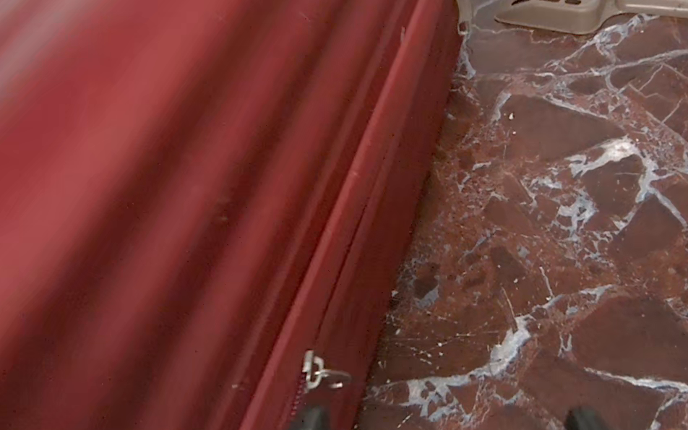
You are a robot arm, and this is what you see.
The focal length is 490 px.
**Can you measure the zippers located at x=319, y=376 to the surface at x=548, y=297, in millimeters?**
167 millimeters

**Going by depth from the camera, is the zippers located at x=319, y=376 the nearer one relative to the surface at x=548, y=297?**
yes

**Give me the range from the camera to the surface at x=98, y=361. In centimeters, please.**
14.4 centimeters

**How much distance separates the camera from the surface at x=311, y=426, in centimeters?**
8.9 centimeters

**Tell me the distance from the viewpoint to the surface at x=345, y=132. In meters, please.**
0.212 meters

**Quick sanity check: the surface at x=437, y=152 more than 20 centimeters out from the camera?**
yes

